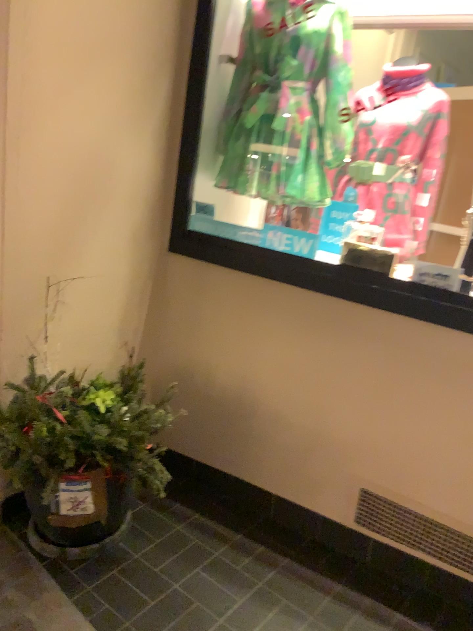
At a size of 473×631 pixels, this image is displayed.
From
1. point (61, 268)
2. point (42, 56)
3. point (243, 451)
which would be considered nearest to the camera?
point (42, 56)

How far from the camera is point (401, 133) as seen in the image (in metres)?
2.11

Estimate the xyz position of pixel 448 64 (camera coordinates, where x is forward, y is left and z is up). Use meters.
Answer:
(3.72, -1.52, 1.75)

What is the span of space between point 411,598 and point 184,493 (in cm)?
94

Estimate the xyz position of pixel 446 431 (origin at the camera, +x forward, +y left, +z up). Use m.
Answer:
(1.66, -0.67, -0.39)

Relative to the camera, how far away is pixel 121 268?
206cm

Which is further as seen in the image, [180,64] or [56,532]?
[180,64]

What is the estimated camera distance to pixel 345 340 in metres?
1.82

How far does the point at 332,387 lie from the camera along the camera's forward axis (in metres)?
1.87

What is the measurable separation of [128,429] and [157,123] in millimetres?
1151

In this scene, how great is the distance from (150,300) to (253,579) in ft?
3.78

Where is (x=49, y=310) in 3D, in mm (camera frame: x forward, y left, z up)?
(1878, 673, -7)

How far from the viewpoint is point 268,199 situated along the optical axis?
204 centimetres

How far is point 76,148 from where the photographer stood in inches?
69.7

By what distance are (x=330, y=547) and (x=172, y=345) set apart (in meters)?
1.02

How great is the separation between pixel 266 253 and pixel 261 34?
85 centimetres

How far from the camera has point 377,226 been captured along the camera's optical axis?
7.01 feet

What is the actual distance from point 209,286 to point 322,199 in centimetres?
57

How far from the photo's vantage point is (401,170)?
6.99 ft

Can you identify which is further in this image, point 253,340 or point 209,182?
point 209,182

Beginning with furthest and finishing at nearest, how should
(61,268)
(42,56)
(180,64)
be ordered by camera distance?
1. (180,64)
2. (61,268)
3. (42,56)

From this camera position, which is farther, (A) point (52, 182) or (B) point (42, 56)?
(A) point (52, 182)

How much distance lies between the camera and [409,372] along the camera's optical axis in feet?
5.60
